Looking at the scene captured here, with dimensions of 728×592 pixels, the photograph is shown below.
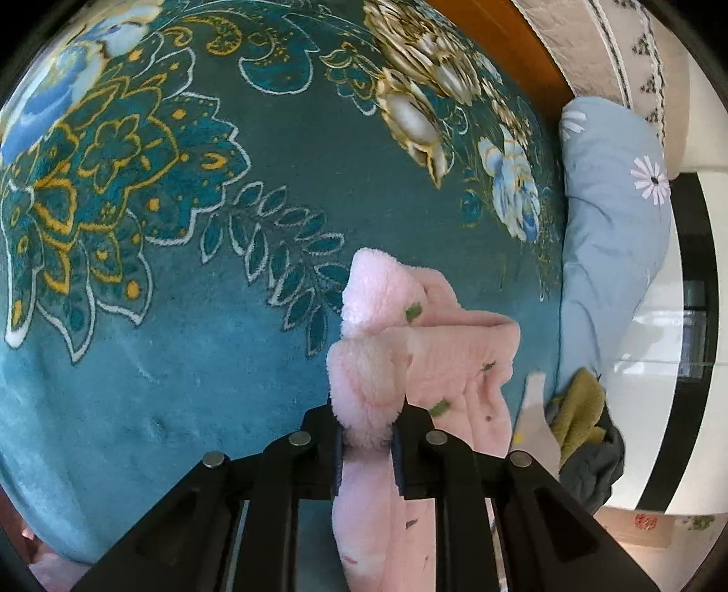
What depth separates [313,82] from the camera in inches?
6.01

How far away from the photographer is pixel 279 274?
14.5 cm

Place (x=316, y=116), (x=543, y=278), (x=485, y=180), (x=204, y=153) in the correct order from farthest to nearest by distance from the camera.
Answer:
(x=543, y=278), (x=485, y=180), (x=316, y=116), (x=204, y=153)

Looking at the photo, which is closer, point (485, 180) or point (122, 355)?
point (122, 355)

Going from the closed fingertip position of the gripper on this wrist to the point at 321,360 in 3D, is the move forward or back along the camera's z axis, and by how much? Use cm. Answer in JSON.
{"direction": "forward", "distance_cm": 3.2}

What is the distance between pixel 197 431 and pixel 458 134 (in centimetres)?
36.1

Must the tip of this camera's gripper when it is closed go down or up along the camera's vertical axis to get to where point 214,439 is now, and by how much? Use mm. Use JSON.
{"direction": "down", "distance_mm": 33}

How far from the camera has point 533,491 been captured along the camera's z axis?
50 millimetres

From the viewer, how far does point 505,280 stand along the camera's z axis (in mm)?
308

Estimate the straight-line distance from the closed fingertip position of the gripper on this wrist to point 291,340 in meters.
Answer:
0.047

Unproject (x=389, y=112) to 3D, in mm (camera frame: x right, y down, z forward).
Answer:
(25, -173, 199)

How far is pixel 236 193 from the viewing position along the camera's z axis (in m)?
0.129

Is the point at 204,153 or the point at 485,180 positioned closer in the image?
the point at 204,153

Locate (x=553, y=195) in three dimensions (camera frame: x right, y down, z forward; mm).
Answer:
(425, -259, 476)

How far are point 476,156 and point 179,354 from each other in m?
0.351

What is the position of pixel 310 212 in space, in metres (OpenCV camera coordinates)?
(-0.030, -0.058, 0.157)

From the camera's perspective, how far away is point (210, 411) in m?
0.123

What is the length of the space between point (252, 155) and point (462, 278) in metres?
0.202

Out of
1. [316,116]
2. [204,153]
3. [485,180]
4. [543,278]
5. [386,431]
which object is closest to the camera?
[386,431]

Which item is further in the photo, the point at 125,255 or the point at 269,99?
the point at 269,99

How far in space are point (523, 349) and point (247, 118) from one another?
1.333 feet

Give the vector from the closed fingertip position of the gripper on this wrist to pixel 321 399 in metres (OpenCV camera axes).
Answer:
(-0.023, 0.018, 0.031)

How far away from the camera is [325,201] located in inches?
6.40

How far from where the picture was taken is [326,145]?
16.2cm

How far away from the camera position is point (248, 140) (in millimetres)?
130

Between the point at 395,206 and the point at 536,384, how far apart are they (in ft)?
1.196

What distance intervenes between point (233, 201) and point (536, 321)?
0.433 metres
